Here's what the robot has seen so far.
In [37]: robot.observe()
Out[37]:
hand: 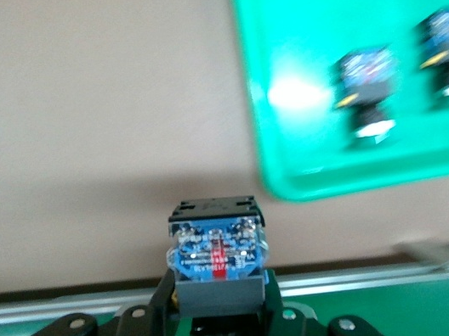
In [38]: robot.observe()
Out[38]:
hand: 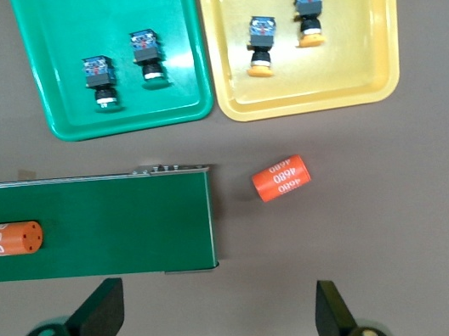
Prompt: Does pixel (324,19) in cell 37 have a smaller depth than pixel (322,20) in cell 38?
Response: yes

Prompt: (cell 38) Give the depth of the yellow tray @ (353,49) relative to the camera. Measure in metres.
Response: 0.477 meters

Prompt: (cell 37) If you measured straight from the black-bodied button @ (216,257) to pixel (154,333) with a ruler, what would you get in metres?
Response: 0.034 meters

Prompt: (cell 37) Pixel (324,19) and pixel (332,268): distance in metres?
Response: 0.220 meters

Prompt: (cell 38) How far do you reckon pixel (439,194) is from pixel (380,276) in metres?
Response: 0.173 meters

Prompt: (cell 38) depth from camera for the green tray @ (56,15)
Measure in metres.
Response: 0.496 meters

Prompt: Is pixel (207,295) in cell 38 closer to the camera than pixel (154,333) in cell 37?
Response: no

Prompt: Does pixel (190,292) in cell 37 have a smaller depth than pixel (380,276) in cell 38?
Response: yes

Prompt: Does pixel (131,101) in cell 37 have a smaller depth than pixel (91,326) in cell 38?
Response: no

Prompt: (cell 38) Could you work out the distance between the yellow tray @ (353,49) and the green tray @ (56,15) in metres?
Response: 0.441 meters

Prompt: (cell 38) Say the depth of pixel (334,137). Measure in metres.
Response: 0.509 meters

